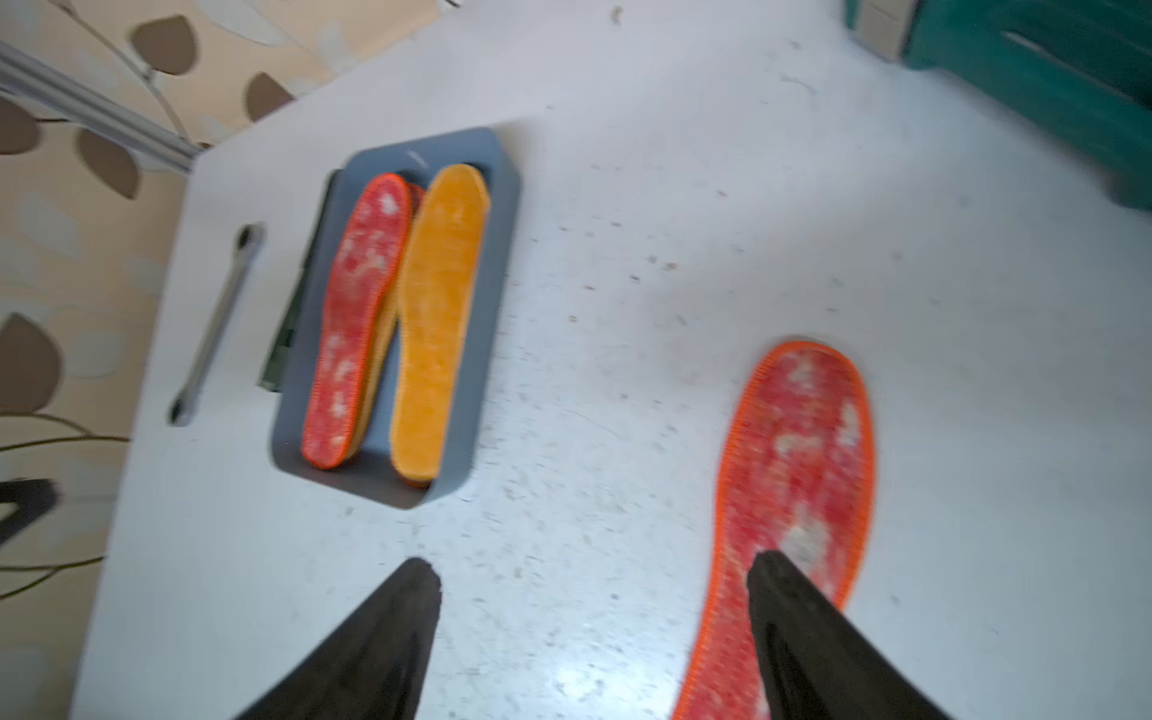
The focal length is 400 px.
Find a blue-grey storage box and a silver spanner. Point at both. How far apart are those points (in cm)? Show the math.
Blue-grey storage box: pixel (366, 476), depth ~ 33.6 cm
Silver spanner: pixel (249, 238), depth ~ 50.9 cm
Difference across the image ~ 33.4 cm
Depth difference = 50.9 - 33.6 = 17.3 cm
Straight-line distance = sqrt(difference across the image**2 + depth difference**2) = sqrt(33.4**2 + 17.3**2) = 37.6 cm
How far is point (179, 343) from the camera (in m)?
0.537
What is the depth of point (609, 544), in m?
0.254
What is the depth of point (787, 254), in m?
0.250
